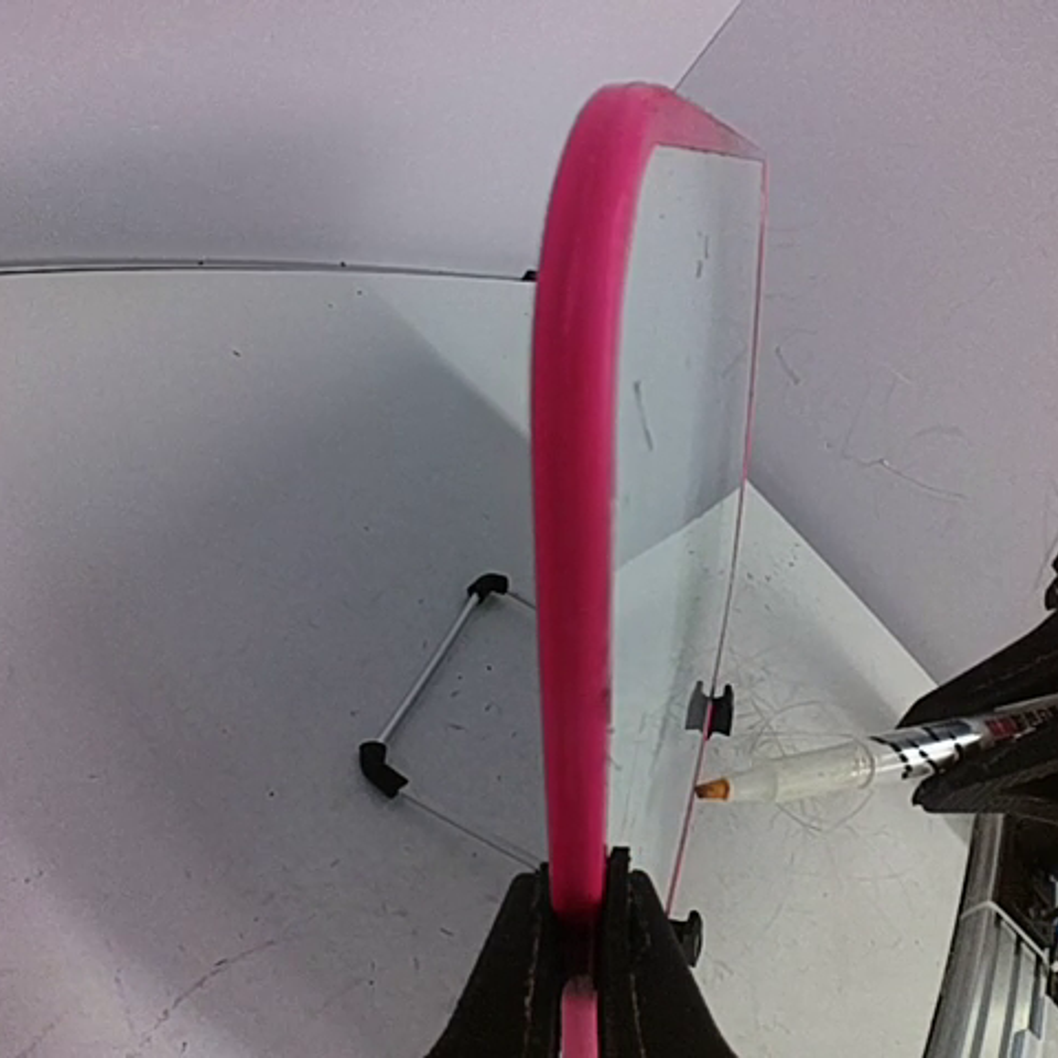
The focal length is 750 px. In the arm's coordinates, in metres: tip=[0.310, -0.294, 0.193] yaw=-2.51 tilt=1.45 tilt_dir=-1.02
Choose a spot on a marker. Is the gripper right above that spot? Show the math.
Marker: at (836, 772)
Going straight down, the gripper lands: below the picture
Error right in the picture ~ 0.043 m
Error up in the picture ~ 0.028 m
Picture right, in the arm's axes = (cos(yaw), sin(yaw)) = (cos(-2.51), sin(-2.51)) = (-0.807, -0.590)
Picture up, in the arm's axes = (-sin(yaw), cos(yaw)) = (0.590, -0.807)
Move = error right * picture right + error up * picture up = 0.043 * (-0.807, -0.590) + 0.028 * (0.590, -0.807) = (-0.018, -0.048) m
Target = tip + move = (0.310, -0.294) + (-0.018, -0.048) = (0.292, -0.342) m
Distance to move = sqrt((-0.018)**2 + (-0.048)**2) = 0.051 m
Lined up (within 0.02 m)? 0.051 >= 0.02, so no
